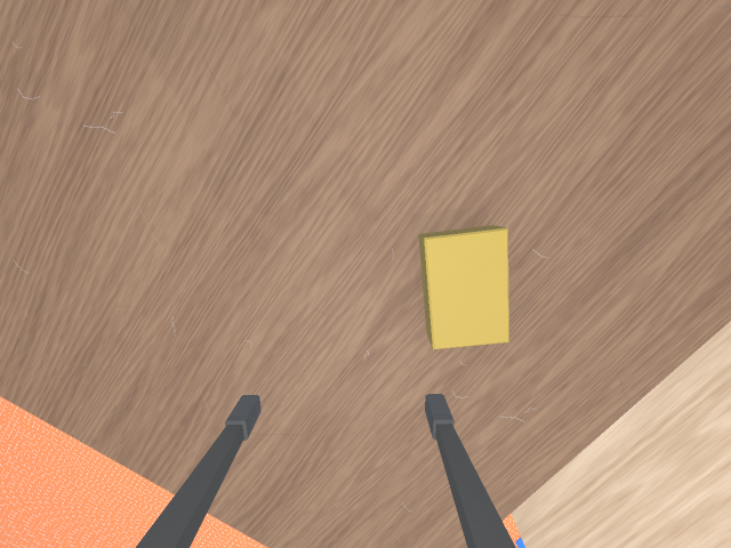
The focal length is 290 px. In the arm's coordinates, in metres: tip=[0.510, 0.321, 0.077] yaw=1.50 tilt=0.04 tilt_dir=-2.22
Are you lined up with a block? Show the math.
Block: pixel (466, 285)
Going straight down, the gripper lands at: (357, 313)
Error right in the image ≈ 0.071 m
Error up in the image ≈ 0.030 m
Image right, in the arm's axes = (cos(yaw), sin(yaw)) = (cos(1.50), sin(1.50)) = (0.071, 0.997)
Image up, in the arm's axes = (-sin(yaw), cos(yaw)) = (-0.997, 0.071)
Move = error right × image right + error up × image up = 0.071 × (0.071, 0.997) + 0.030 × (-0.997, 0.071) = (-0.025, 0.073) m
Goal = tip + move = (0.510, 0.321) + (-0.025, 0.073) = (0.485, 0.394) m
Distance to move = √((-0.025)² + 0.073²) = 0.077 m
Lined up (within 0.02 m)? 0.077 ≥ 0.02, so no
